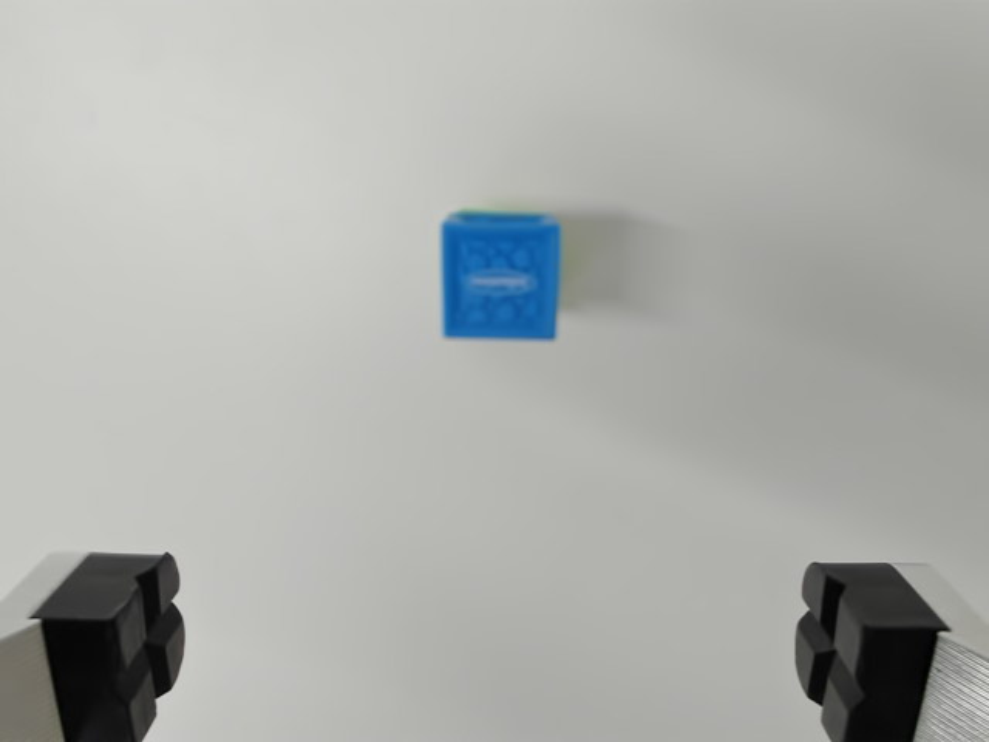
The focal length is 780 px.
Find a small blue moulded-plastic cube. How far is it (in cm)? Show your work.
Pixel: (499, 255)
Opposite edges: (444, 275), (558, 275)
Size in the image = 558 - 444 = 114 px
Real size ≈ 5.2 cm
Depth = focal length × real size / size in the image = 780 × 5.2 / 114 = 35.6 cm
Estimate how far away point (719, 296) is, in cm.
46.2
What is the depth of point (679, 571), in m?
0.512
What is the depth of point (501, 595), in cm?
51.8
